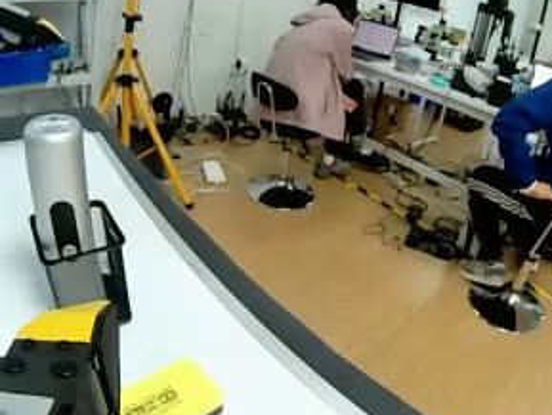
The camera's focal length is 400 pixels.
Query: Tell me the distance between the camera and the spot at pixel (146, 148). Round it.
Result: About 8 ft
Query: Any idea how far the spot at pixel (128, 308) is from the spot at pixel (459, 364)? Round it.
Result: About 4 ft
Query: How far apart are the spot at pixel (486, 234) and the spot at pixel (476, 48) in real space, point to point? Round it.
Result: About 9 ft
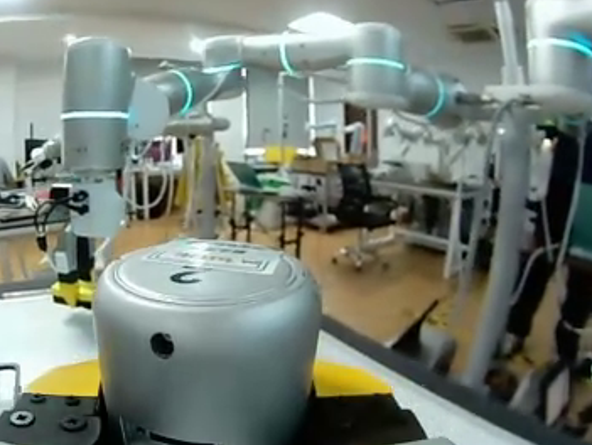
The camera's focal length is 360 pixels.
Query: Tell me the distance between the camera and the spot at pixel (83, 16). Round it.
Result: About 9 ft
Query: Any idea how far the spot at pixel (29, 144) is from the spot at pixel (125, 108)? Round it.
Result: About 14 ft
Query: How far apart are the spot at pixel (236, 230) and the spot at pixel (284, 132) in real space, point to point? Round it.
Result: About 9 ft
